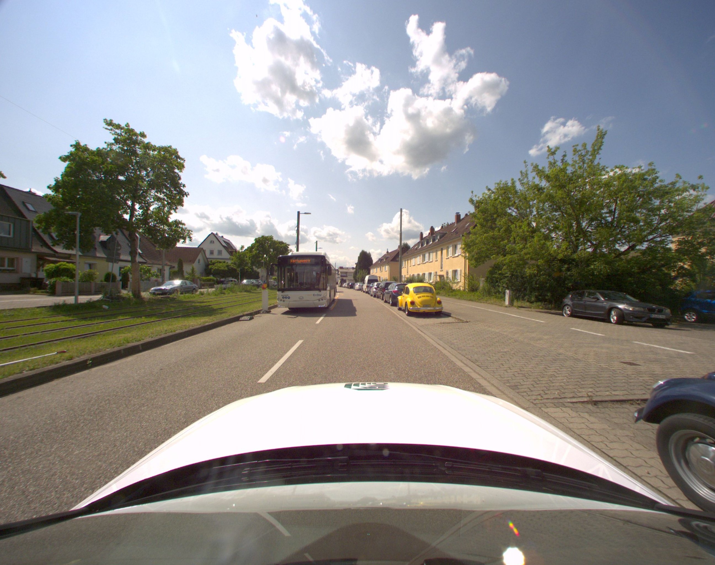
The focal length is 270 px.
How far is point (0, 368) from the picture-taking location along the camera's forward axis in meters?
4.46

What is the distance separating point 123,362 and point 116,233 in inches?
618

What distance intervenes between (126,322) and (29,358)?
5.25 m

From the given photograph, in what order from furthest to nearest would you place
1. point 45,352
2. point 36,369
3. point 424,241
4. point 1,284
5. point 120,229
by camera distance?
point 424,241, point 1,284, point 120,229, point 45,352, point 36,369

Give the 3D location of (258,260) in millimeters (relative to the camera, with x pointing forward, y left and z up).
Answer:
(49590, 19339, 3722)

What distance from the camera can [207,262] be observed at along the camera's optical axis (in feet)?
183

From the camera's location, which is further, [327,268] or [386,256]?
[386,256]

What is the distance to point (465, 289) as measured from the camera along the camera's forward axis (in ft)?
90.3

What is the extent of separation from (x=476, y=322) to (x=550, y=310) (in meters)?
8.22

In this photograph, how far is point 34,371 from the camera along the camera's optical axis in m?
4.33

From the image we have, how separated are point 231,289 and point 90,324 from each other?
74.2ft

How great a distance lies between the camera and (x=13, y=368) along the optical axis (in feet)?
14.6

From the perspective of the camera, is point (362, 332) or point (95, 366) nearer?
point (95, 366)

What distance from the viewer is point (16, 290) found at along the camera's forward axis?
74.7ft

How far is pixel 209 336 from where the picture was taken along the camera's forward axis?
26.5 ft

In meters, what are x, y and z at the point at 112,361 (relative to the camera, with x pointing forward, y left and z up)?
(5.44, 5.09, -1.61)

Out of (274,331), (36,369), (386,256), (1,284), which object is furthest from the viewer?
(386,256)

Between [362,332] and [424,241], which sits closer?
[362,332]

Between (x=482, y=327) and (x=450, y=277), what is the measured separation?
77.9ft

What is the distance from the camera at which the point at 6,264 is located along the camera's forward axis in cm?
2217

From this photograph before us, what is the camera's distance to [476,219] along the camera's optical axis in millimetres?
20227

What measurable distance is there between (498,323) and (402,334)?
3732 millimetres

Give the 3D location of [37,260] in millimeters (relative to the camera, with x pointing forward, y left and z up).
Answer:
(24249, 29427, 1793)
